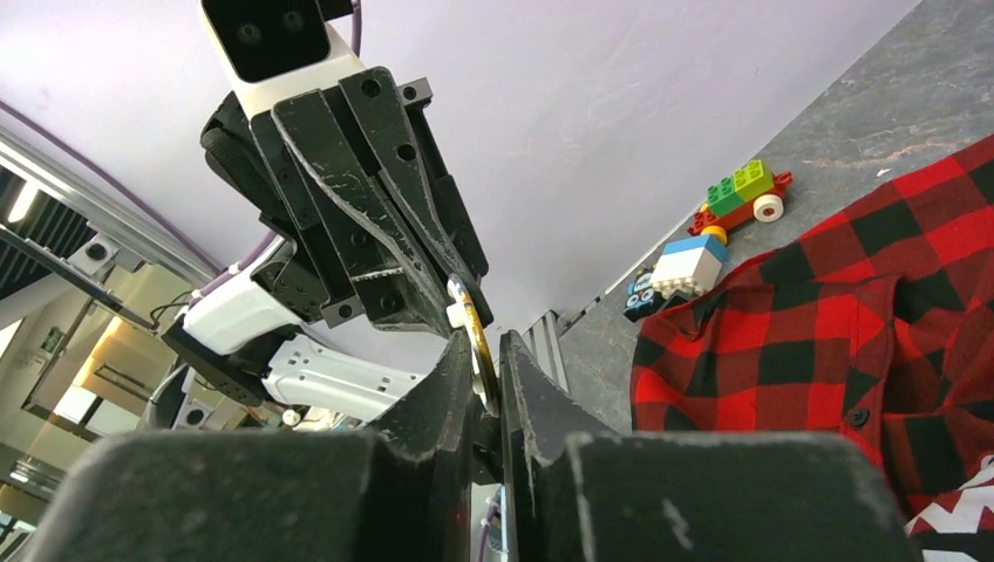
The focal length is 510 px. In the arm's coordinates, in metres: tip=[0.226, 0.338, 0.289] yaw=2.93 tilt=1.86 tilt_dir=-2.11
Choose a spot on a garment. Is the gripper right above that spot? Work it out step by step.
Garment: pixel (837, 340)
Spot straight below the gripper: (489, 339)
Offset right in the picture: about 0.085 m
Offset up in the picture: about 0.177 m
Picture right, in the arm's axes = (cos(yaw), sin(yaw)) = (cos(2.93), sin(2.93)) = (-0.978, 0.210)
Picture up, in the arm's axes = (-sin(yaw), cos(yaw)) = (-0.210, -0.978)
Move = offset right * picture right + offset up * picture up = 0.085 * (-0.978, 0.210) + 0.177 * (-0.210, -0.978) = (-0.120, -0.155) m
Goal = tip + move = (0.226, 0.338) + (-0.120, -0.155) = (0.106, 0.183) m
Length of the move = sqrt((-0.120)^2 + (-0.155)^2) = 0.196 m
Lined up (within 0.02 m)? 0.196 >= 0.02, so no
